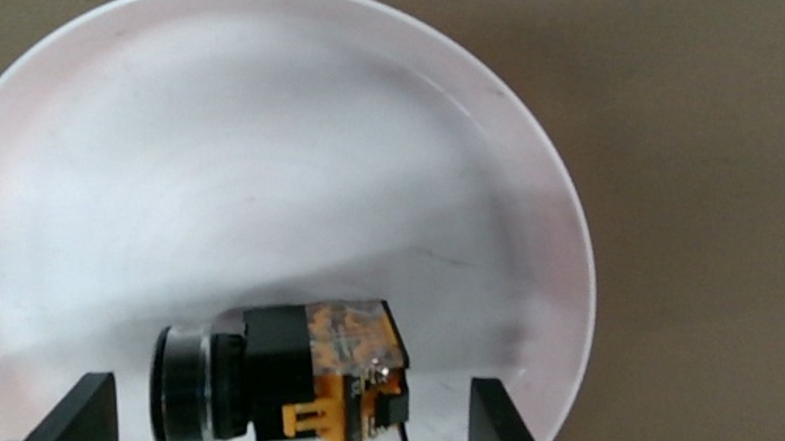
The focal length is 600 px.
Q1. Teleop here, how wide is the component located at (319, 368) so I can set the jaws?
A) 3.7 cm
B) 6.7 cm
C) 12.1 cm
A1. A

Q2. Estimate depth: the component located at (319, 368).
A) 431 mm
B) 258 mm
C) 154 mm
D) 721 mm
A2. C

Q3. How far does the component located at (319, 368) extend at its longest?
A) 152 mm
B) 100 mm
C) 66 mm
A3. C

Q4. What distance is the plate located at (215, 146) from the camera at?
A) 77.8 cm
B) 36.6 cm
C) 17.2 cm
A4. C

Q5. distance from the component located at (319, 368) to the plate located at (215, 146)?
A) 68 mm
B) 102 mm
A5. A

